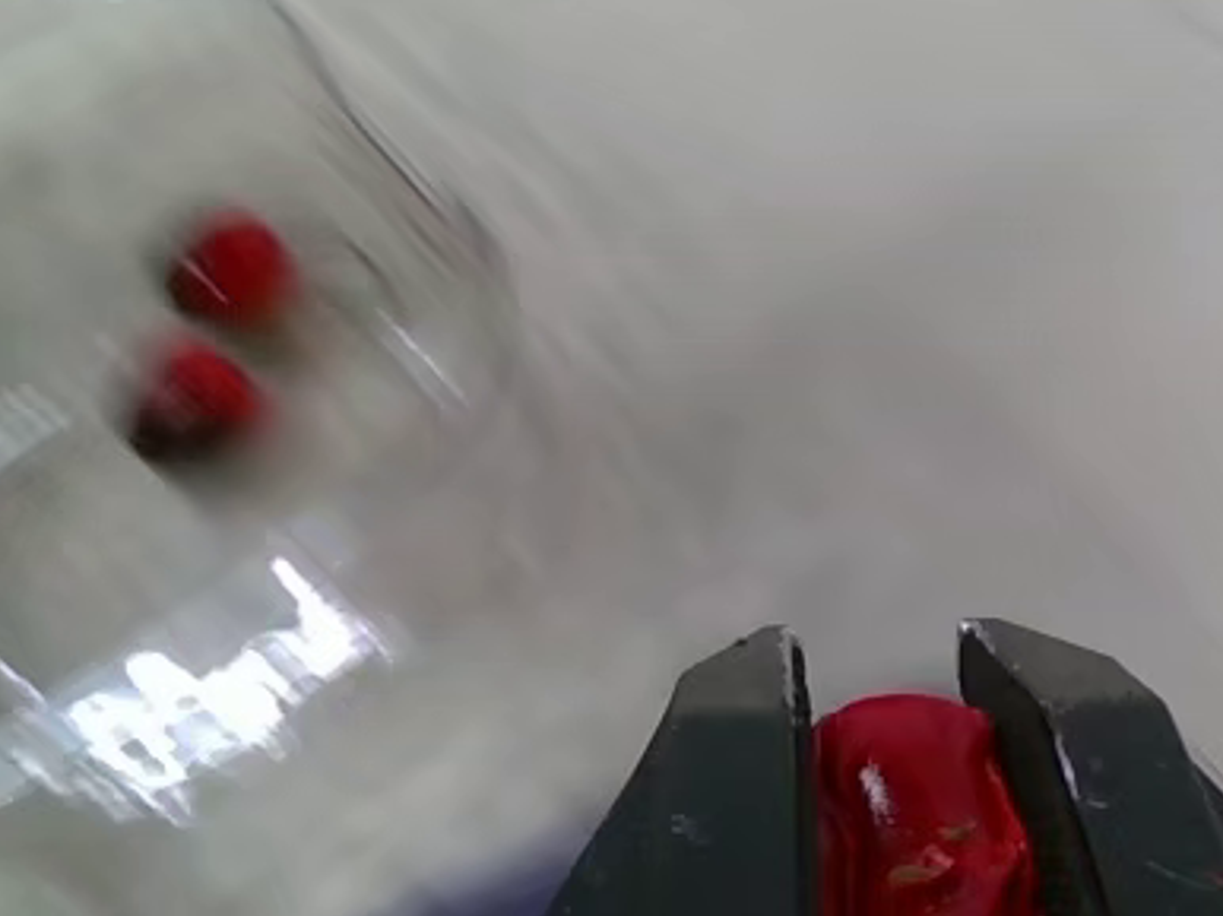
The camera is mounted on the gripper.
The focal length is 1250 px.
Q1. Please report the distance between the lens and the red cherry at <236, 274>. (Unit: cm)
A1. 28.9 centimetres

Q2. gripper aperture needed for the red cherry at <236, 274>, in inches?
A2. 1.1 inches

